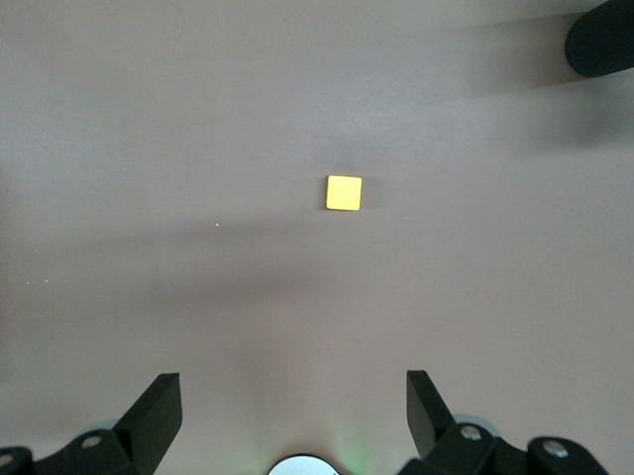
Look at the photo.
[request] Left or right: which way must the jaws travel to line up with the yellow block? Use a full sentence.
[reply] Relative to the gripper, the yellow block is on the right.
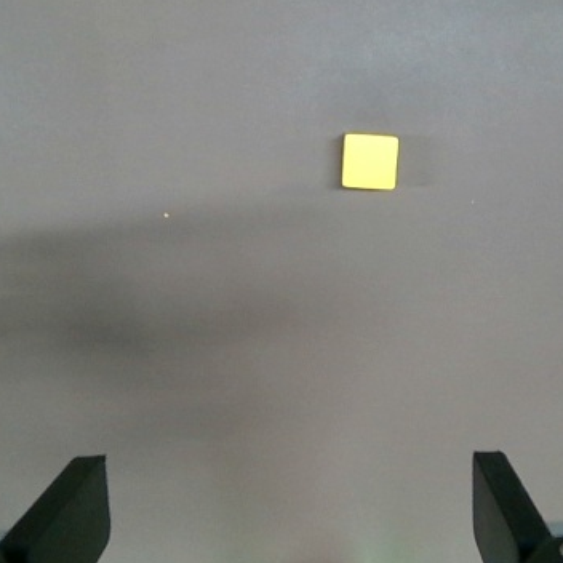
[request] Left or right: which way must the jaws travel to line up with the block at (371,159)? Use a full sentence.
[reply] Relative to the gripper, the block at (371,159) is on the right.
